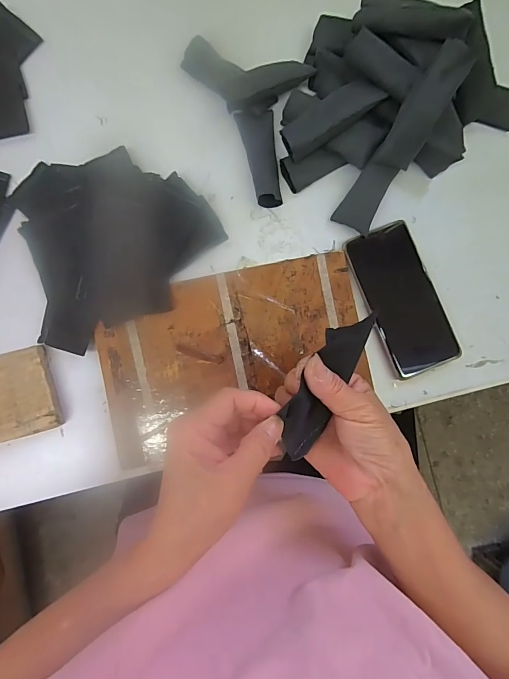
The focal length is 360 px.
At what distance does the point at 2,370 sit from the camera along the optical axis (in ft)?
1.189

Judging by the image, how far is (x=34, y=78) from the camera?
0.398 meters

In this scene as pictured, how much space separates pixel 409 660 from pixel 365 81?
1.536ft

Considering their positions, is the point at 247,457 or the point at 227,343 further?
the point at 227,343

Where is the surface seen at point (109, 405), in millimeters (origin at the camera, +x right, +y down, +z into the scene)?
(-150, 68, 377)

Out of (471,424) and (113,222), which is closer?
(113,222)

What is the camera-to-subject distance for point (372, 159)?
377 mm

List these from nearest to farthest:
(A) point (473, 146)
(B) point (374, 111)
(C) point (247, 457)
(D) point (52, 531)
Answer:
(C) point (247, 457)
(B) point (374, 111)
(A) point (473, 146)
(D) point (52, 531)

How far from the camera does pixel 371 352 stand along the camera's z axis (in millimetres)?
391

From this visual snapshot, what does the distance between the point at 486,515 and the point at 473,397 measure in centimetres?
37.7

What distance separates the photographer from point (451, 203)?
0.414 meters

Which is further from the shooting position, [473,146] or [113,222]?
[473,146]

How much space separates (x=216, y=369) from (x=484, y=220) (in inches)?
13.62

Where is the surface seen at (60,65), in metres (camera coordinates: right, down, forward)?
(-0.212, -0.299, 0.399)

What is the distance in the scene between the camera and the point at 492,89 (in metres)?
0.382

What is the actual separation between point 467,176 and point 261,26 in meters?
0.295

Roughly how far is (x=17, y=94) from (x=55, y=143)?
6.5 cm

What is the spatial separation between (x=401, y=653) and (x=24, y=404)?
1.201 feet

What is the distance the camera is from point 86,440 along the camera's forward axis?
1.262ft

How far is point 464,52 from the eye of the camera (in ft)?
1.008

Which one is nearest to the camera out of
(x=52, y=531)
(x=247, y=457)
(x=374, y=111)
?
(x=247, y=457)

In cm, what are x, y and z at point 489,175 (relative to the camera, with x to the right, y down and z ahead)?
(26.9, -18.7, 41.7)

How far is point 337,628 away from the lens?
219mm
